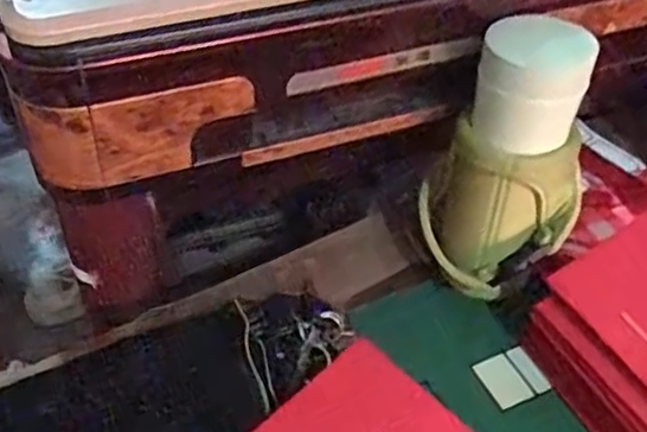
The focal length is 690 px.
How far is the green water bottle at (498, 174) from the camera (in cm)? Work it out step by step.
Endpoints: (575, 24), (461, 293)
Real span ≈ 21.1 cm
Span in the image = √((575 - 461)² + (293 - 24)²) = 292 px
Distance = focal length × real span / span in the image = 690 × 21.1 / 292 = 49.9 cm
